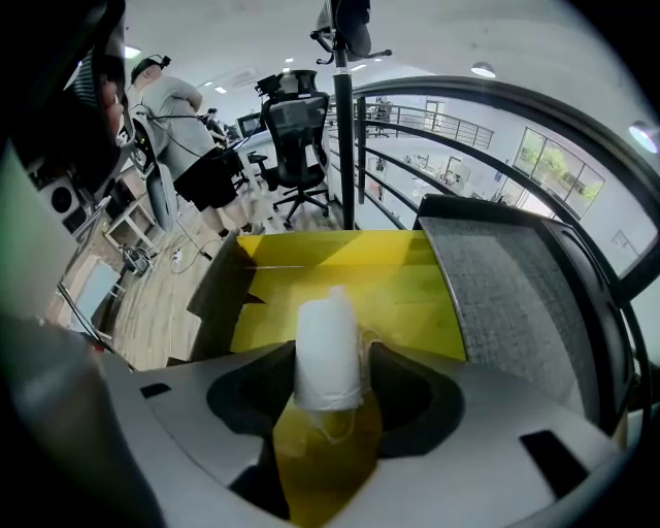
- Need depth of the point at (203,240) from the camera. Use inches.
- 52.5 in or so.
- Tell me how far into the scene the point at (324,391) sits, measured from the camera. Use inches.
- I'd say 2.9 in.
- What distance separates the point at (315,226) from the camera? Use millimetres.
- Looks like 1316 mm.
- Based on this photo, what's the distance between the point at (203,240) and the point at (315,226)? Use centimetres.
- Just about 116.9 cm.
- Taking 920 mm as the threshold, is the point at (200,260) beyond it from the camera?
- yes
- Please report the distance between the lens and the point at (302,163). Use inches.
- Close to 40.8 in.
